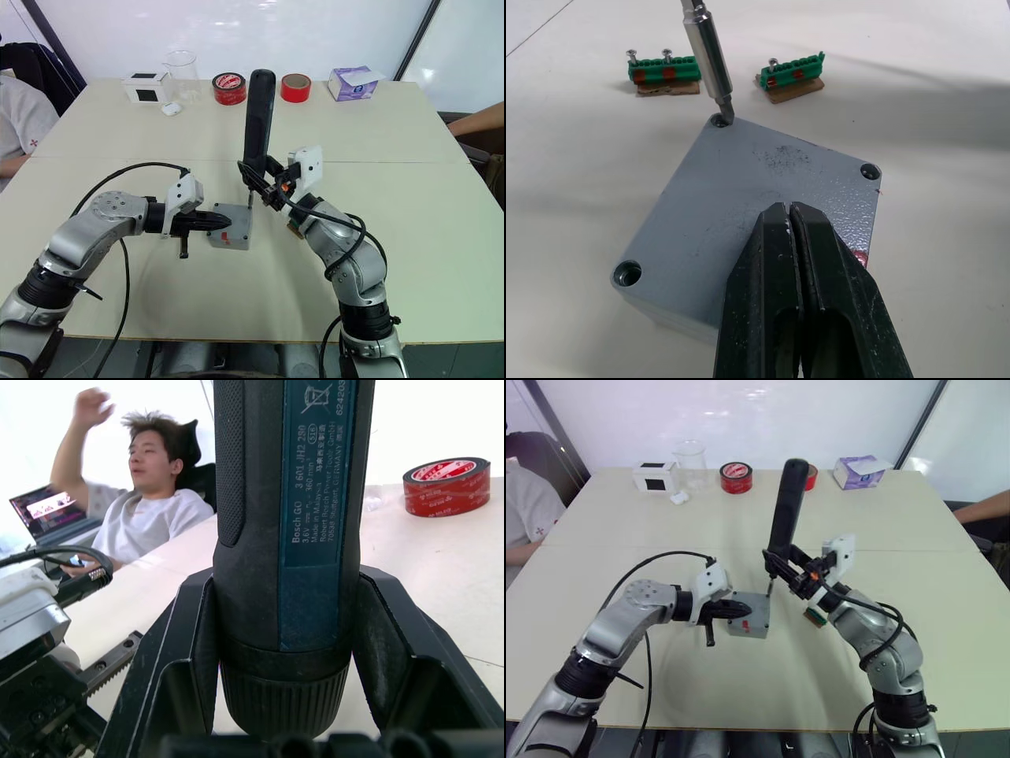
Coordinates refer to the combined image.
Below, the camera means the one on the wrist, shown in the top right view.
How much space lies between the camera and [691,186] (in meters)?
0.109

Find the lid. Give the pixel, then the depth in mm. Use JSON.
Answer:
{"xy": [759, 205], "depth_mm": 108}

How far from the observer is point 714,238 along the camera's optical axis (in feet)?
0.325

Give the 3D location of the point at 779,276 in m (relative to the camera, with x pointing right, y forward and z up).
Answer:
(0.004, 0.062, -0.018)

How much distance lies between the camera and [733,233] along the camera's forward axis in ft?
0.329

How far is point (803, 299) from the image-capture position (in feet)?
0.208

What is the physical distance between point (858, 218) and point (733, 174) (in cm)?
4.7

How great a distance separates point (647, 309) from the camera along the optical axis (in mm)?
100

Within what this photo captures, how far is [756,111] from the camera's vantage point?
0.208 meters

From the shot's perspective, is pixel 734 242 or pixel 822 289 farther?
pixel 734 242

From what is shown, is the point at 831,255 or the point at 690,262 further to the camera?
the point at 690,262

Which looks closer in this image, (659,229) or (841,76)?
(659,229)

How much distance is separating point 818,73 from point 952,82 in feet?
0.390

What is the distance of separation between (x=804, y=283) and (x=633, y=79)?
0.607ft

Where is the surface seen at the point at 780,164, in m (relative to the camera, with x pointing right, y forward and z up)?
(0.008, 0.118, 0.009)

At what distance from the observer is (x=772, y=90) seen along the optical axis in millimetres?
217

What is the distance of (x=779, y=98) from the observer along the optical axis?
0.213 metres

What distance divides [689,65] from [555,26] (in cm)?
12.5
